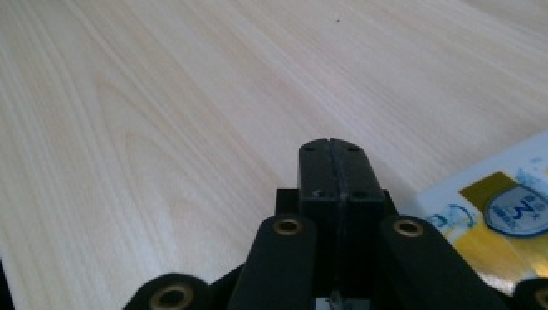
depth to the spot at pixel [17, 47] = 21.6 cm
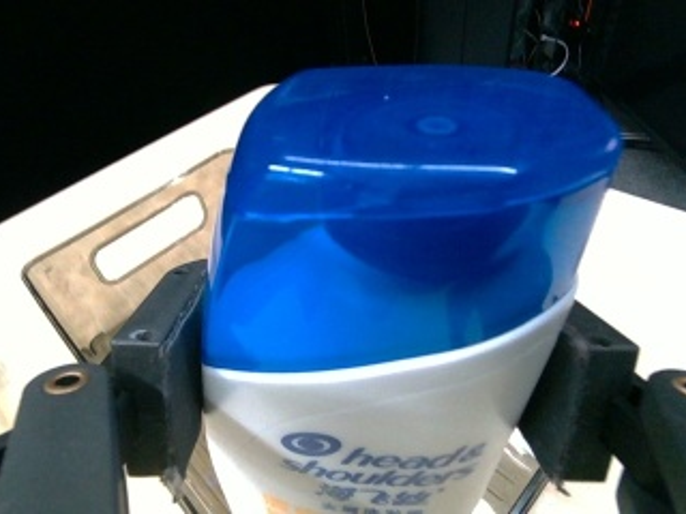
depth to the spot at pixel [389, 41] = 121.6 cm
